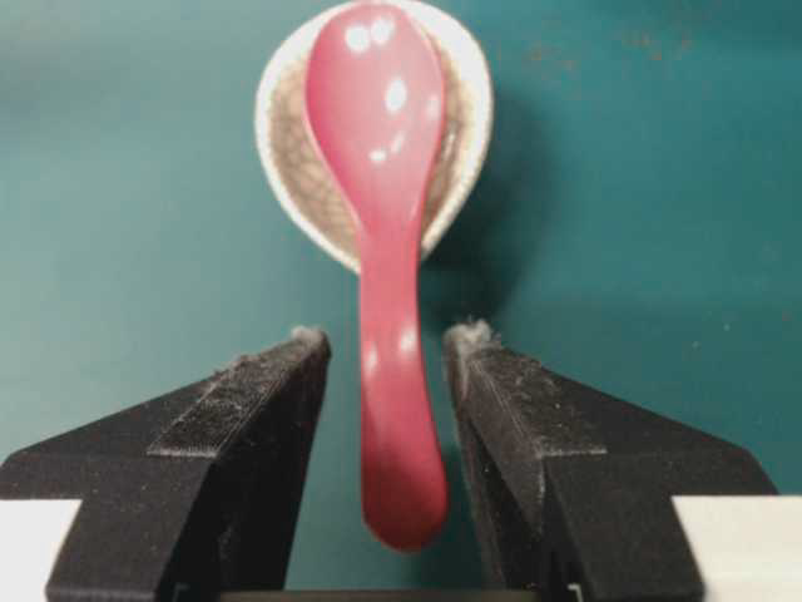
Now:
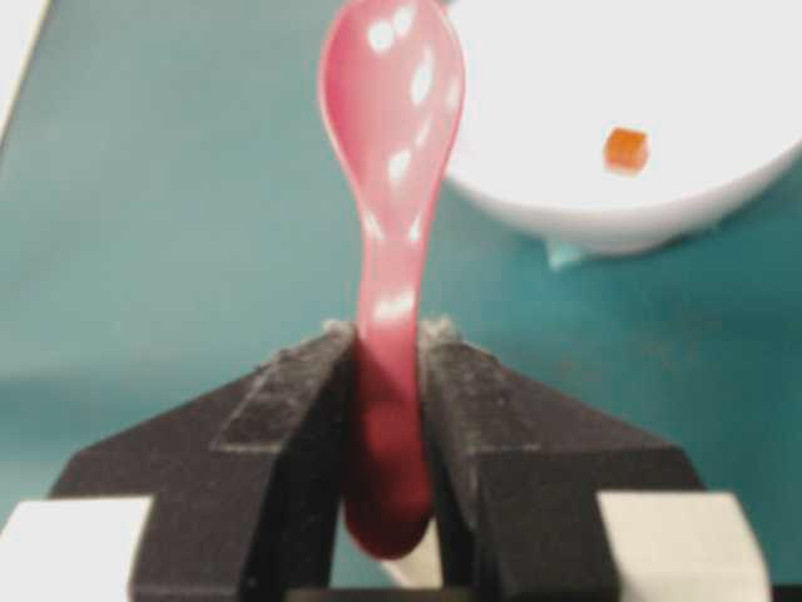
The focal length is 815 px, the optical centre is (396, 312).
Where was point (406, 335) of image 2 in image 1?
moved
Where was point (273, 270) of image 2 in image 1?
out of view
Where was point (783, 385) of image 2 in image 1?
[782, 78]
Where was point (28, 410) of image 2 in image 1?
out of view
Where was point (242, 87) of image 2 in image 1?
out of view
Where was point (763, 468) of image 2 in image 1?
[749, 161]
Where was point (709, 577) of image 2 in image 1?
on the gripper
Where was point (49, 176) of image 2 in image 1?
out of view
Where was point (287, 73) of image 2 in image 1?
out of view
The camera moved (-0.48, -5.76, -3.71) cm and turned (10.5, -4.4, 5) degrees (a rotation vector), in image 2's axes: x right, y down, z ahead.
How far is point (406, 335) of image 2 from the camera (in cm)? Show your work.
In image 1: it moved, so can't triangulate
Estimated depth: about 15.7 cm
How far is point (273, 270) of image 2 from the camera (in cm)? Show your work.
In image 1: out of view, so can't triangulate
Estimated depth: about 37.7 cm
